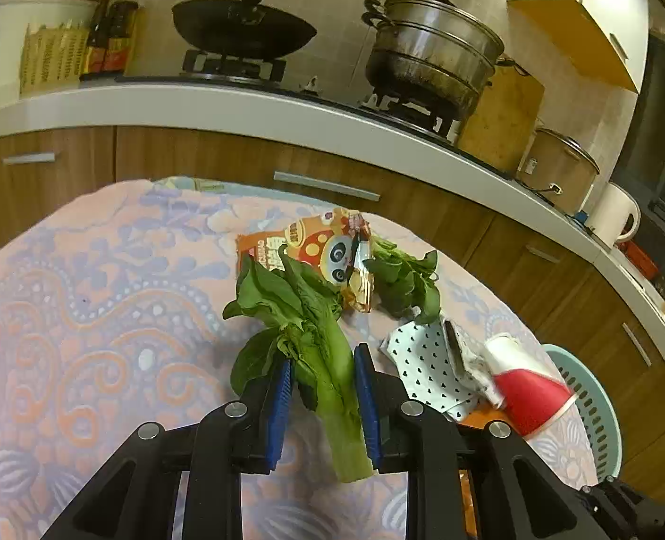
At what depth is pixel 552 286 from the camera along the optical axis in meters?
0.602

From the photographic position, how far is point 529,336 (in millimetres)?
262

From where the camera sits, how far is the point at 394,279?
0.201 meters

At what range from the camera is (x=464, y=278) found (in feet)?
0.995

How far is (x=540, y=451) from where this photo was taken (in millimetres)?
148

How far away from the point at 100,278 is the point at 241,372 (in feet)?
0.415

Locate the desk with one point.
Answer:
(90, 301)

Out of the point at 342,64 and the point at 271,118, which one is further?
the point at 342,64

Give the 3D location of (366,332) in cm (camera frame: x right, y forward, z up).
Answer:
(2.4, 19.6, -4.3)

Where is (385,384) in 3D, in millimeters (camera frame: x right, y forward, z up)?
(18, 90, -38)

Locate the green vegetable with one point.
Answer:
(312, 348)

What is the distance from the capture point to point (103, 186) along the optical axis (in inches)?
12.00

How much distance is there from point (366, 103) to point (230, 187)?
27.4cm

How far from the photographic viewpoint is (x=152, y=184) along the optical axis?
23.6cm

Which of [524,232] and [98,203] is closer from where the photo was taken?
[98,203]

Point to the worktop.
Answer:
(66, 301)

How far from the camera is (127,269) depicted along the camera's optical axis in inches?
6.52

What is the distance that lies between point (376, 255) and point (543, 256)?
541 millimetres

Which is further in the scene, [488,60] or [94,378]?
[488,60]

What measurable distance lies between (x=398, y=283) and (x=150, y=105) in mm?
337
